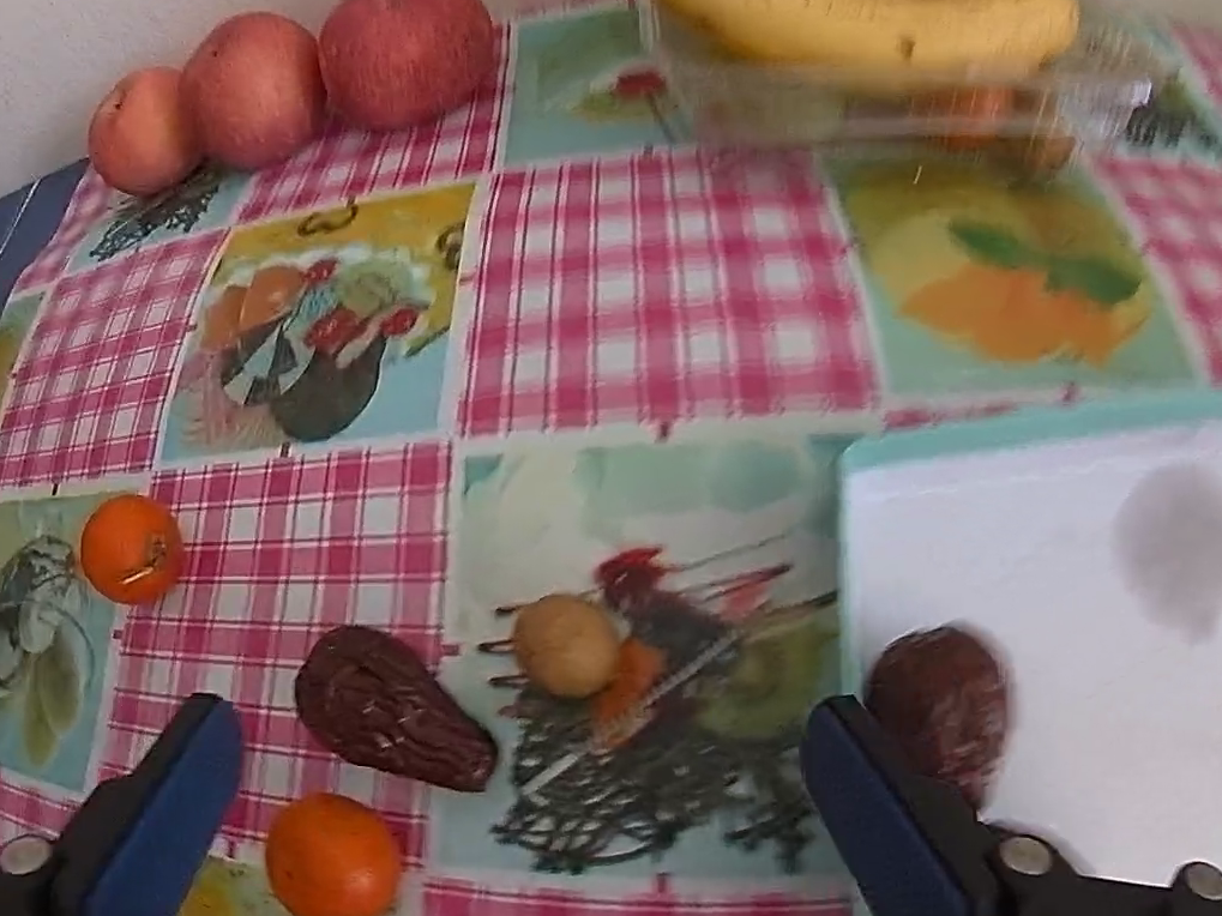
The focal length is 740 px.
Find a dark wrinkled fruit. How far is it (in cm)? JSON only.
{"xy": [390, 705], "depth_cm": 16.6}
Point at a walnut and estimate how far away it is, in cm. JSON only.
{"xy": [565, 644], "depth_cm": 16.5}
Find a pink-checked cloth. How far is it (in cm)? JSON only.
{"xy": [640, 300], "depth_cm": 21.7}
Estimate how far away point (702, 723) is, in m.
0.17
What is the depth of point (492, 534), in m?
0.20
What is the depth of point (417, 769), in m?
0.17
